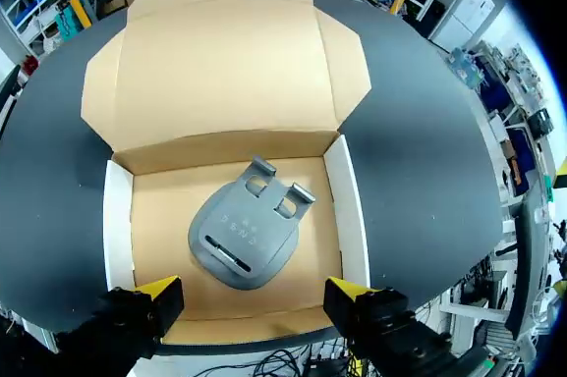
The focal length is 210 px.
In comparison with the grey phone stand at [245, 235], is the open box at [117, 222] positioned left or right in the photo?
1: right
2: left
2
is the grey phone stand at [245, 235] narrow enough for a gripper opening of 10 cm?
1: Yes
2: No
1
